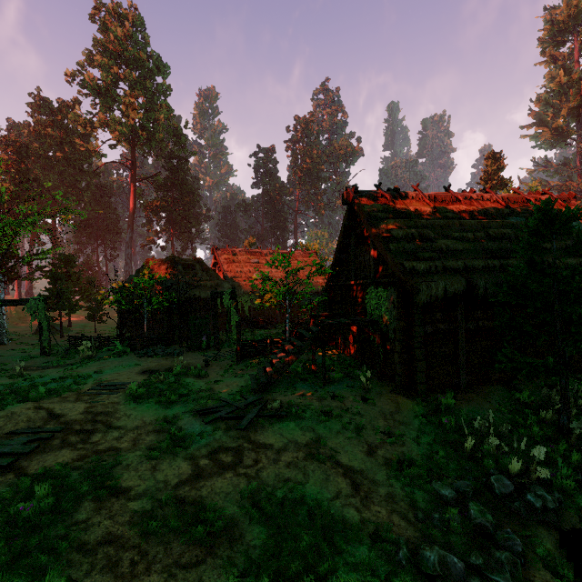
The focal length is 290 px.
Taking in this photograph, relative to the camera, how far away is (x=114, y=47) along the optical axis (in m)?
50.3

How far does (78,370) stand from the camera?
14.0 meters

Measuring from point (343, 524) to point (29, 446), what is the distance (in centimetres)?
754

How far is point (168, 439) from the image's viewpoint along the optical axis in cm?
716

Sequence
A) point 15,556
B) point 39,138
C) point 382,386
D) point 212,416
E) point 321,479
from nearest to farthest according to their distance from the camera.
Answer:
point 15,556 < point 321,479 < point 212,416 < point 382,386 < point 39,138

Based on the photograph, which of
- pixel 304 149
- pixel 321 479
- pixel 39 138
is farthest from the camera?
pixel 304 149

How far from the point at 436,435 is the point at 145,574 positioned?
7.03m

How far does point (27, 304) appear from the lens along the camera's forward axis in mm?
17547

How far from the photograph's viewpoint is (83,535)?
449cm

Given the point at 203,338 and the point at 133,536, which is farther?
the point at 203,338

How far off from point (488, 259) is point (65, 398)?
1562cm

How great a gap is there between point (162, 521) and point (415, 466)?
529 centimetres

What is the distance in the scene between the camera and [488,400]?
29.3ft

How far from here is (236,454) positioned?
21.6 ft

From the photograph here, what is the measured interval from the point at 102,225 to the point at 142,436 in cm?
6429

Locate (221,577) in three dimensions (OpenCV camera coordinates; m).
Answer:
(-0.96, 3.97, 4.02)

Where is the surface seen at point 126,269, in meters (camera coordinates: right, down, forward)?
(-30.02, -3.91, 53.22)

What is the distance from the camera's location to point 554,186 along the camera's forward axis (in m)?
65.5

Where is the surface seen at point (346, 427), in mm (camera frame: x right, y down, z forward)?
(1506, 3685, 7836)

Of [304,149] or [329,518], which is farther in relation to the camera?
[304,149]

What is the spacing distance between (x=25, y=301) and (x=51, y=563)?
61.4 ft

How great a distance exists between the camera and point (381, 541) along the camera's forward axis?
4668 mm

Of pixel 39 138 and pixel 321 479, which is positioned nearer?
pixel 321 479
